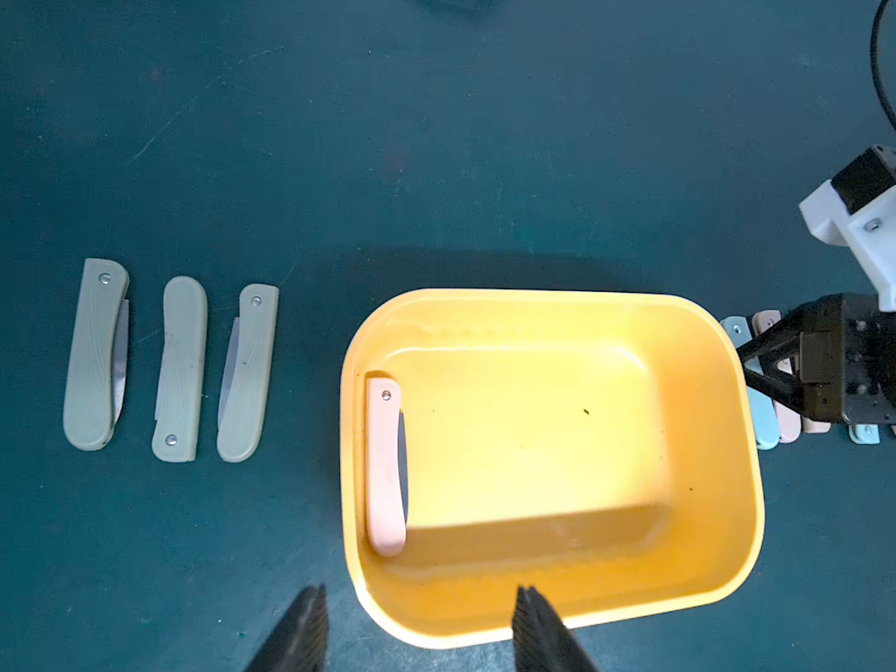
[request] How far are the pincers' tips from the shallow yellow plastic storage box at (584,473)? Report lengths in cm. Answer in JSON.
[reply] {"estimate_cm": 22.6}
